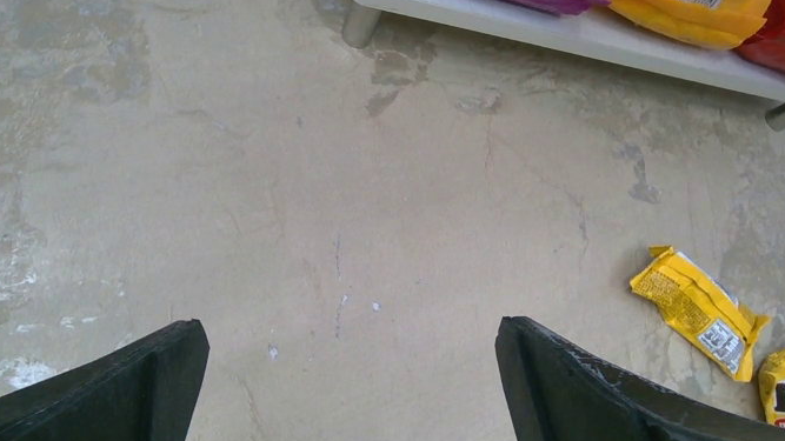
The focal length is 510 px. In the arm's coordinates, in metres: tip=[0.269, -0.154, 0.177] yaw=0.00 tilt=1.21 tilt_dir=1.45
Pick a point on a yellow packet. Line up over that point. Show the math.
Yellow packet: pixel (706, 314)
Where the gripper would land: (279, 380)
Error right in the picture ≈ 0.320 m
Error up in the picture ≈ 0.056 m
Picture right, in the arm's axes = (cos(yaw), sin(yaw)) = (cos(0.00), sin(0.00)) = (1.000, 0.000)
Picture up, in the arm's axes = (-sin(yaw), cos(yaw)) = (0.000, 1.000)
Move = error right × picture right + error up × picture up = 0.320 × (1.000, 0.000) + 0.056 × (0.000, 1.000) = (0.320, 0.056) m
Goal = tip + move = (0.269, -0.154) + (0.320, 0.056) = (0.589, -0.098) m
Length of the move = √(0.320² + 0.056²) = 0.325 m
Lined up before moving (within 0.02 m)? 0.325 ≥ 0.02, so no
